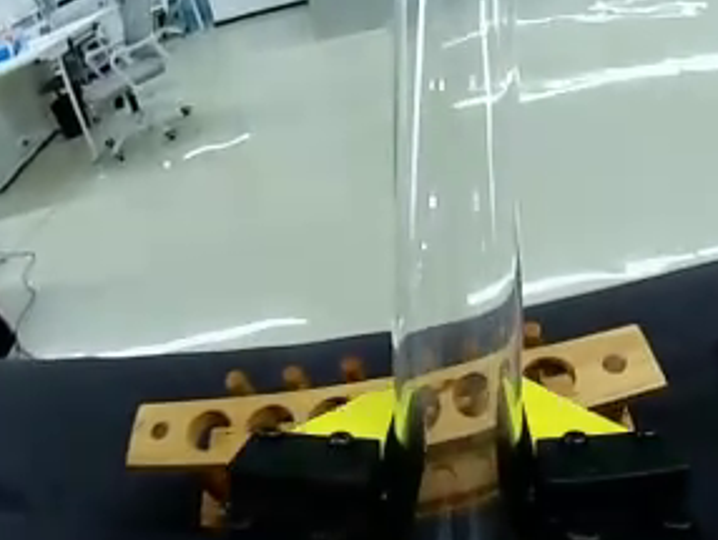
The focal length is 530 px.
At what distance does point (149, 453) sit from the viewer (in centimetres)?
22.3

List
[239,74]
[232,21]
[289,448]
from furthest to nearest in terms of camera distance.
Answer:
[232,21] → [239,74] → [289,448]

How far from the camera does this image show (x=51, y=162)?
3129 mm

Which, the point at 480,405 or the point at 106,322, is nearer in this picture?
the point at 480,405

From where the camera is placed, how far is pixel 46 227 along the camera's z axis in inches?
95.06

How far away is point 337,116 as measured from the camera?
2.550m

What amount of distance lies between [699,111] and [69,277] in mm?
2815

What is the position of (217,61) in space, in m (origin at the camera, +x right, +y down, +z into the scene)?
(-1.168, -1.564, 3.836)

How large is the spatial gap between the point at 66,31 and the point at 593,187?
3289 mm

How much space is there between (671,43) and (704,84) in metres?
0.520

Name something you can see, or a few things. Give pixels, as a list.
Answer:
- clear test tube (455, 149)

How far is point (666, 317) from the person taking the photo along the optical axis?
11.81 inches

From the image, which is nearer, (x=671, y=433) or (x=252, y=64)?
(x=671, y=433)

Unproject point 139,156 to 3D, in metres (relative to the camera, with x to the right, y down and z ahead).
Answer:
(-1.254, -0.578, 2.757)

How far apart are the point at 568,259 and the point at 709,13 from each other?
2.620 m

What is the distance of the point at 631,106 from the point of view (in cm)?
205.0

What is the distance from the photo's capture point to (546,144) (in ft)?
6.459

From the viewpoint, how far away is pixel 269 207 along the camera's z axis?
206.2 cm
